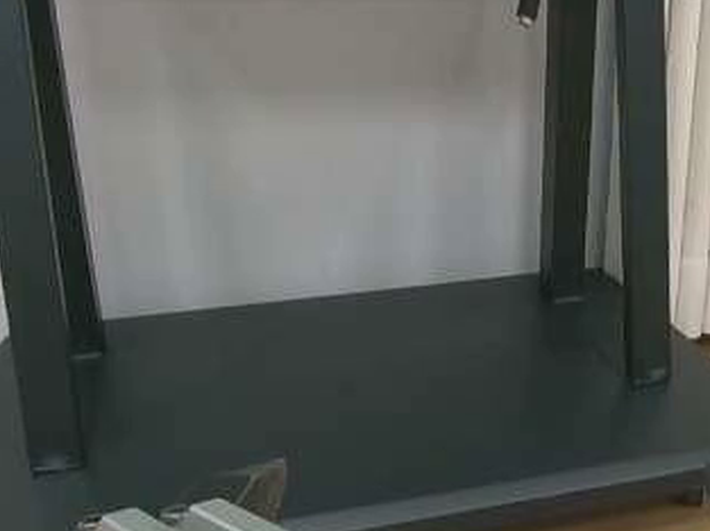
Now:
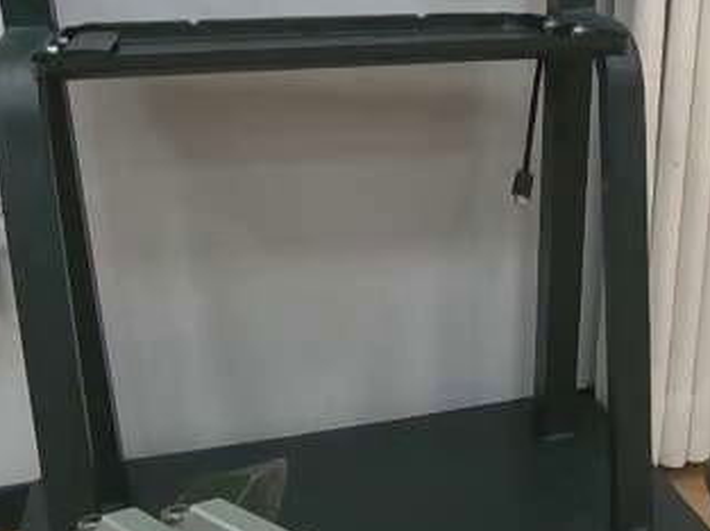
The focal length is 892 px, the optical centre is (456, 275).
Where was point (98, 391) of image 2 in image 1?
[69, 221]
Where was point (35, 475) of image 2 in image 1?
[1, 336]
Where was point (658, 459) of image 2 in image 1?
[675, 326]
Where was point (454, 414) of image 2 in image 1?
[455, 282]
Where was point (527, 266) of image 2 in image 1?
[532, 126]
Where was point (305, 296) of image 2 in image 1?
[295, 147]
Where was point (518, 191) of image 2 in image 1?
[523, 12]
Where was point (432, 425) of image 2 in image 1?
[431, 291]
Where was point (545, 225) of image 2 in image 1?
[552, 60]
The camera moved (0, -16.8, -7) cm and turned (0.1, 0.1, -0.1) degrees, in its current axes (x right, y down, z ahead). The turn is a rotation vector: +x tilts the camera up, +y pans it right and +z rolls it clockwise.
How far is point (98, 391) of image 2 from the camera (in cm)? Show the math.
In image 1: (69, 221)
Lens distortion: small
With the camera's turn undone = (69, 221) rotated by (-0.1, -0.1, 0.1) degrees = (67, 222)
Shift in y = 222 - 391 = -169 px
Pixels from centre = 222 - 275 = -53 px
Depth = (focal length * move down - pixels from centre * move ahead) / shift = (892 * (-16.8) - (-53) * (-7)) / (-169) = (-14985.6 - 371) / (-169) = -15356.6 / (-169) = 90.9 cm
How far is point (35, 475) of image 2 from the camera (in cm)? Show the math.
In image 1: (1, 336)
Lens distortion: small
With the camera's turn undone = (1, 336) rotated by (-0.1, -0.1, 0.1) degrees = (-1, 337)
Shift in y = 337 - 475 = -138 px
Pixels from centre = 337 - 275 = 62 px
Depth = (focal length * move down - pixels from centre * move ahead) / shift = (892 * (-16.8) - 62 * (-7)) / (-138) = (-14985.6 - (-434)) / (-138) = -14551.6 / (-138) = 105.4 cm
